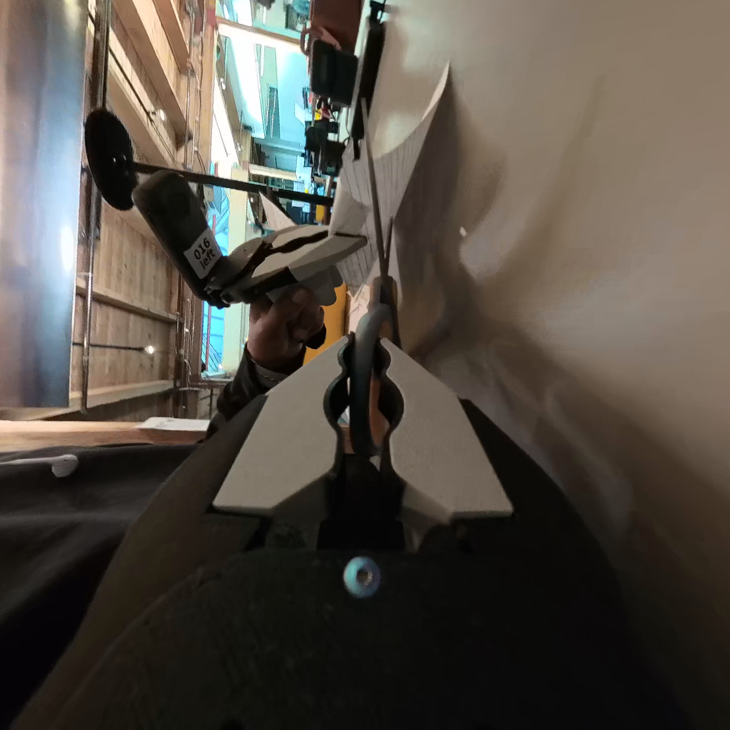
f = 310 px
[request] Depth to the spot at pixel <75, 617>, please. Use m. Return JSON.
[reply] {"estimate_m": 0.172}
[request] How far off is the spot at pixel <513, 511> from whoever took this picture, in m? Return JSON.
[reply] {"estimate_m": 0.064}
[request] The spot at pixel <117, 91> closer than 2 m to the lens? Return JSON.
[reply] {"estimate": false}
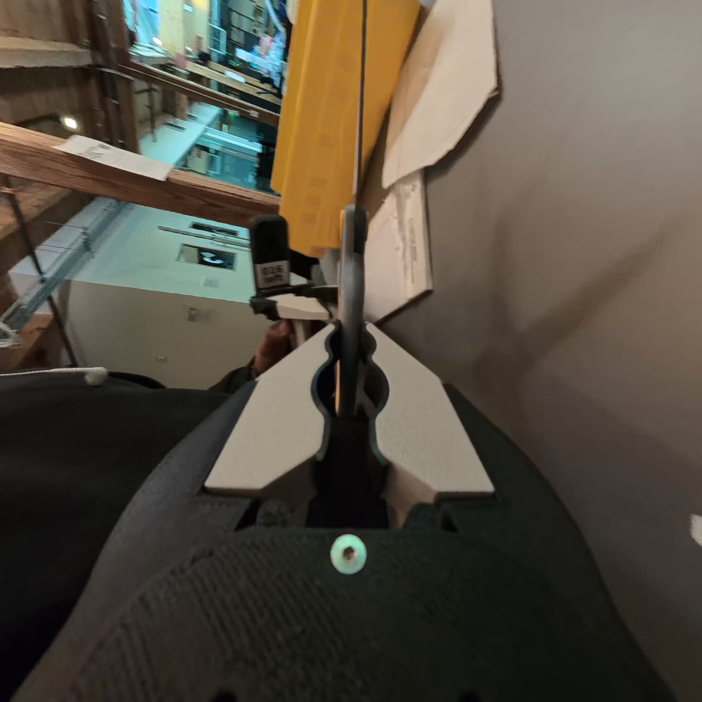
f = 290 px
[request] Depth to the spot at pixel <693, 568>, please. Use m. Return JSON.
[reply] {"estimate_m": 0.097}
[request] How far off is the spot at pixel <660, 53> from whoever took this picture, in m? Return JSON.
[reply] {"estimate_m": 0.116}
[request] The spot at pixel <293, 192> closer than 0.7 m to the lens? Return JSON.
[reply] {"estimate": true}
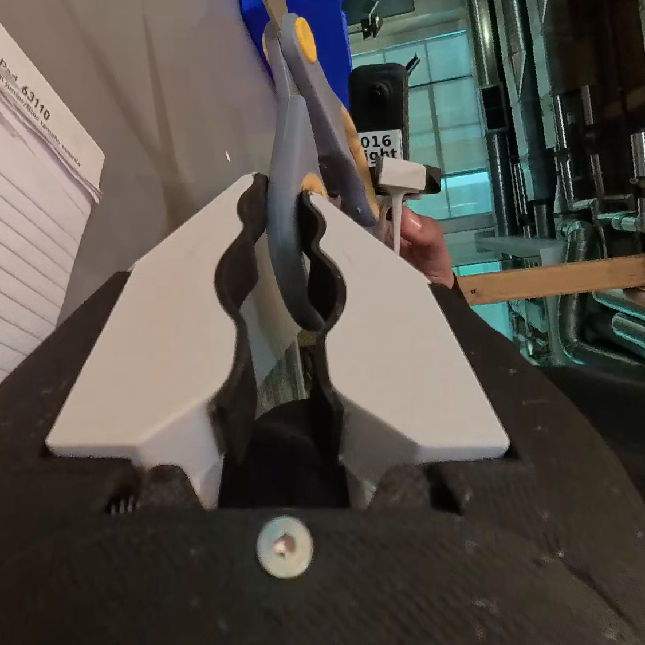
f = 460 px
[request] Depth to the spot at pixel <279, 590>, please. Use m. Return JSON.
[reply] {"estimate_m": 0.053}
[request] How far off is the spot at pixel <574, 74> from whoever took this picture, in m? Return JSON.
[reply] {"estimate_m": 4.284}
[request] The spot at pixel <375, 364> closer than 0.03 m to the lens? Return JSON.
[reply] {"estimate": false}
